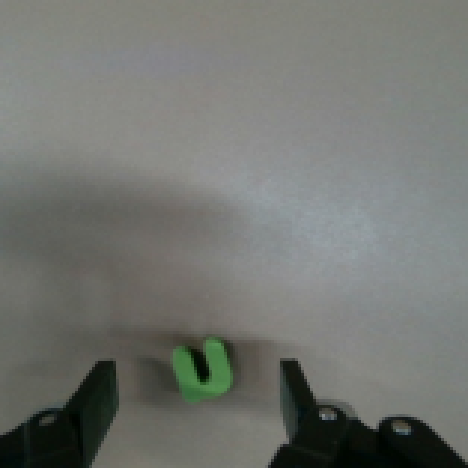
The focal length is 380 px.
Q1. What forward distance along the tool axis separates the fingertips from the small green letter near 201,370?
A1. 0.7 cm.

